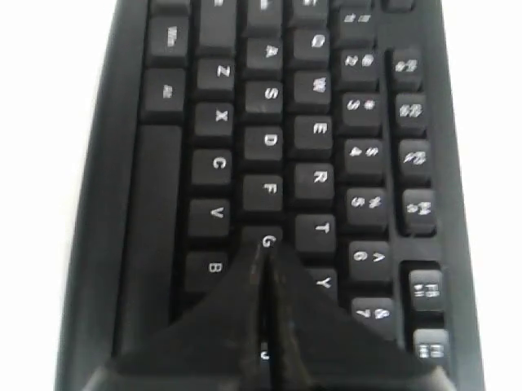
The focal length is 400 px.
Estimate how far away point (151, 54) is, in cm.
16.0
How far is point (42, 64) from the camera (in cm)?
17.5
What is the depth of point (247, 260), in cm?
10.1
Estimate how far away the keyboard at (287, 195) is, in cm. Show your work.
True span ≈ 14.1 cm
Edges: (81, 195), (462, 195)
Span in pixels = 462 - 81 = 381 px
Distance = focal length * true span / span in pixels = 400 * 14.1 / 381 = 14.8 cm
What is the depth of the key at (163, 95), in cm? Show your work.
True span ≈ 2.1 cm
Edges: (163, 69), (163, 123)
Span in pixels = 123 - 69 = 54 px
Distance = focal length * true span / span in pixels = 400 * 2.1 / 54 = 15.6 cm
